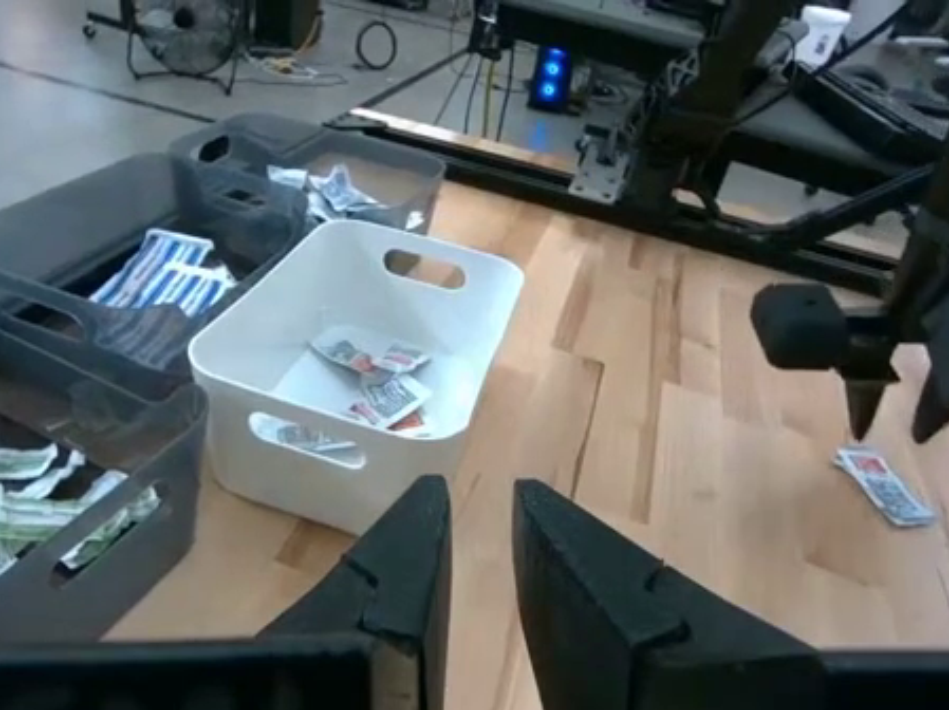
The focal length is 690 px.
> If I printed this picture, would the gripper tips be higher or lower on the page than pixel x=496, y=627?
higher
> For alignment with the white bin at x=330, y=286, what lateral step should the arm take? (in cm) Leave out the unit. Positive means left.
6.7
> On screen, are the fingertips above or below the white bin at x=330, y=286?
below
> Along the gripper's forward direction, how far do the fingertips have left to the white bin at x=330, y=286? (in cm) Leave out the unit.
30.5
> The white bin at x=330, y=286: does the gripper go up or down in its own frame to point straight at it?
down
